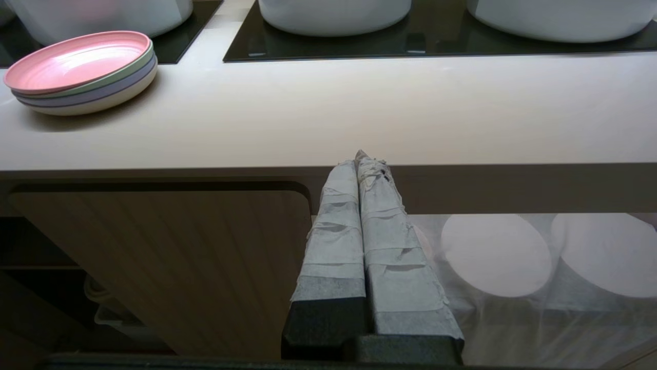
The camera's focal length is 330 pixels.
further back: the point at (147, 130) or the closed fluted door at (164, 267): The closed fluted door at (164, 267)
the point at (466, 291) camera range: 67cm
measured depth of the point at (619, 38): 57cm
